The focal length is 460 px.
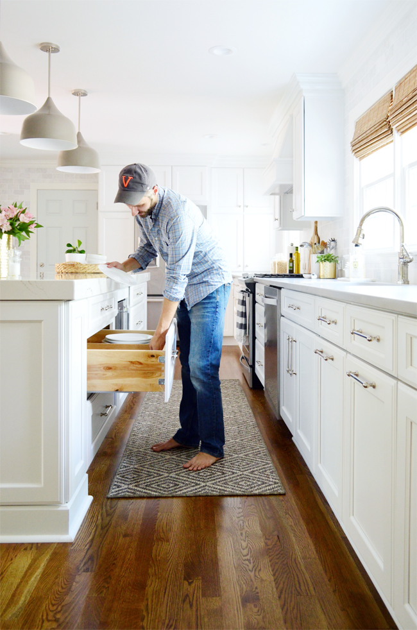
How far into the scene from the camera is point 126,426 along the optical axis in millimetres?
2686

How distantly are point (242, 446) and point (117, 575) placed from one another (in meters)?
1.14

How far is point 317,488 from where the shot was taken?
1910 millimetres

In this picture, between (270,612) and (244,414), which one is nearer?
(270,612)

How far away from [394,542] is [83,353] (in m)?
1.14

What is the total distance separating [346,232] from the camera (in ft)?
11.2

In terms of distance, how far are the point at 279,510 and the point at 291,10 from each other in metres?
2.73

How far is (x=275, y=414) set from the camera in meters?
2.71

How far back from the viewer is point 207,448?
7.06 ft

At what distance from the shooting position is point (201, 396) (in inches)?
82.4

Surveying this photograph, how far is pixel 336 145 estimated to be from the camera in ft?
11.6

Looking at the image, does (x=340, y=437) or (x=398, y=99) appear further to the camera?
(x=398, y=99)

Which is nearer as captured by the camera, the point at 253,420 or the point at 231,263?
the point at 253,420

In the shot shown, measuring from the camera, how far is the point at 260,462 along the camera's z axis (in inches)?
85.1

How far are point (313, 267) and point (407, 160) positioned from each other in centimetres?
118

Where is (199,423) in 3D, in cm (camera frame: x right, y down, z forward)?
(-4, 51, 213)

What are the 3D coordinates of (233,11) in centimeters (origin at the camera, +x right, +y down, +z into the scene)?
(15, -181, 272)

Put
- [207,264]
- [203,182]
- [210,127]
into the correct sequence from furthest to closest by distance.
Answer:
[203,182]
[210,127]
[207,264]

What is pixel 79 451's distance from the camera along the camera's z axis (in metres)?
1.68

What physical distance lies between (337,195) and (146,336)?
214cm

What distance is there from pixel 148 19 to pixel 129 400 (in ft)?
8.18

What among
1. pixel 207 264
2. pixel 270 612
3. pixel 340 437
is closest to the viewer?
pixel 270 612

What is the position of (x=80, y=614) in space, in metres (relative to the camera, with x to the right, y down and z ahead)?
(-0.33, 0.77, 1.17)
